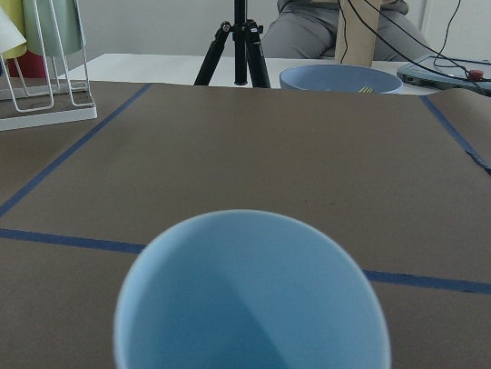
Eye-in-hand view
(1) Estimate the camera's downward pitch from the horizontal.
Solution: roughly 30 deg
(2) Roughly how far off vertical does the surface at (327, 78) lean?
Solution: roughly 33 deg
